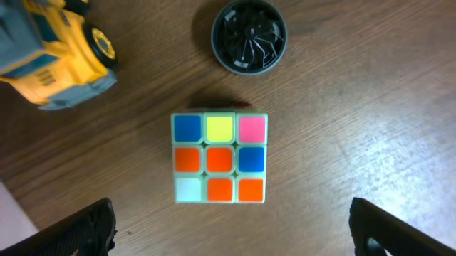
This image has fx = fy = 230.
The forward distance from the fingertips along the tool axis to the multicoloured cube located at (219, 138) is 4.8 cm.
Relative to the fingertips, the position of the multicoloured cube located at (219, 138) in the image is higher.
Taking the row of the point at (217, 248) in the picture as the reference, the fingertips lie above it.
